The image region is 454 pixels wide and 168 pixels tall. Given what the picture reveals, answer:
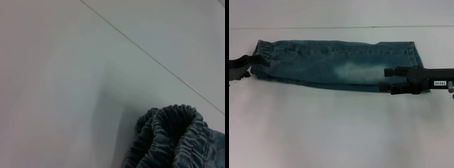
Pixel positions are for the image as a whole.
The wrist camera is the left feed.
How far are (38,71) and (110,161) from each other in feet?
0.352

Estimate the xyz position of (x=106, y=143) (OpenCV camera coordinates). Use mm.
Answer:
(-3, 57, 208)

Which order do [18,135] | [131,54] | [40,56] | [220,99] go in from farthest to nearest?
[220,99] → [131,54] → [40,56] → [18,135]

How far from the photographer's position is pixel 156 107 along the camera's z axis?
0.916 feet

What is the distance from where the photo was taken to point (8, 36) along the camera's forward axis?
0.193m

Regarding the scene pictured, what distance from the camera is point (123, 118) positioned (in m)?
0.234

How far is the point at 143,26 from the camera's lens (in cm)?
35.0

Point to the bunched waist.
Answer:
[172, 133]

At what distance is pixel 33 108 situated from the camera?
178 millimetres

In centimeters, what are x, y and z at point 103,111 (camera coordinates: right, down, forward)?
(-0.7, 2.7, 22.1)

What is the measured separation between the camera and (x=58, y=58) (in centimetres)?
21.6

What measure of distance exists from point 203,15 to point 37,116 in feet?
1.784

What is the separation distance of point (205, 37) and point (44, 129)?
0.461 metres

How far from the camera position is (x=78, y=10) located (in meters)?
0.267

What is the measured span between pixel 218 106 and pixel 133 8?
0.233 m

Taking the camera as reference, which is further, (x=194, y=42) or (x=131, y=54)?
(x=194, y=42)

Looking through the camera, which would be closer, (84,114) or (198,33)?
(84,114)

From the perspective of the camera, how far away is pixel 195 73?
39.1cm
